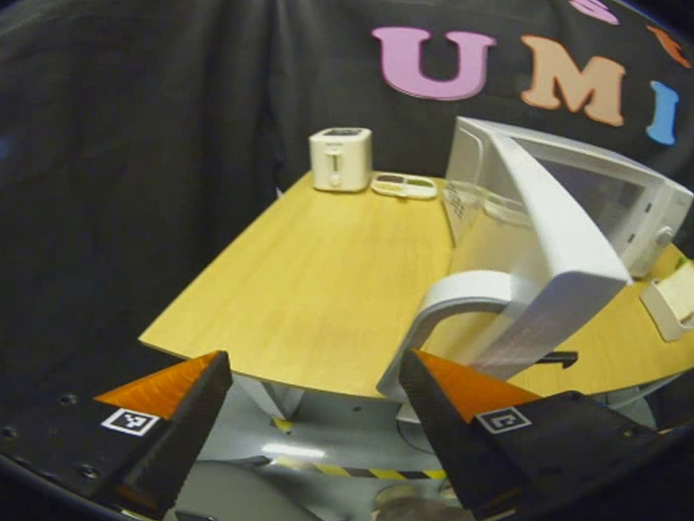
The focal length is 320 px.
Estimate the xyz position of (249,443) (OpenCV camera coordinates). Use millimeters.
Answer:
(-267, 619, 752)

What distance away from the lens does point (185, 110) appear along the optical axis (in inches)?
21.96

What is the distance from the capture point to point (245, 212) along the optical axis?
0.856 meters

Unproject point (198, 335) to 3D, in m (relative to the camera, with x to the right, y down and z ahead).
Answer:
(-0.168, 0.101, 0.325)

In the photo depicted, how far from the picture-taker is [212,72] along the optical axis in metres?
0.581

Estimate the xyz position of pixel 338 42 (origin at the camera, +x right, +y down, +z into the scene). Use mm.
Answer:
(-5, -656, 653)

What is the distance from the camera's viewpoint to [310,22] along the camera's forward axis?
2.034ft

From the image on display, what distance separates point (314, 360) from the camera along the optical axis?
313 millimetres

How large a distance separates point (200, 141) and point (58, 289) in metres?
0.491

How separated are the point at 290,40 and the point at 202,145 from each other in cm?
42.7

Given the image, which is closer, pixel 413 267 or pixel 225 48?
pixel 413 267

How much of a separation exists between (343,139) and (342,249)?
0.965 feet

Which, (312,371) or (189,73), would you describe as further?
(189,73)

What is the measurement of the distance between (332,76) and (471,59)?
0.377 m

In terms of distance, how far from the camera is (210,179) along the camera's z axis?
72.6cm

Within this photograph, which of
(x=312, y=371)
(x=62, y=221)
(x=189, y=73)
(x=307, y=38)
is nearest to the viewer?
(x=312, y=371)

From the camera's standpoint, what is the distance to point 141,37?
372mm

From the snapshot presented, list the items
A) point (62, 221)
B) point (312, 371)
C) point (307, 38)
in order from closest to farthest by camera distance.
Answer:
point (312, 371) < point (62, 221) < point (307, 38)

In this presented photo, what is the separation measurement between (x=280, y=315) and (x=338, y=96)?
69.7cm

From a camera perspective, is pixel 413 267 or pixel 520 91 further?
pixel 520 91

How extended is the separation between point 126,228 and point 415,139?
75.3cm

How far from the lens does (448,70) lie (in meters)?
0.628

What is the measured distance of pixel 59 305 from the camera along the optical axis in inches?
15.92
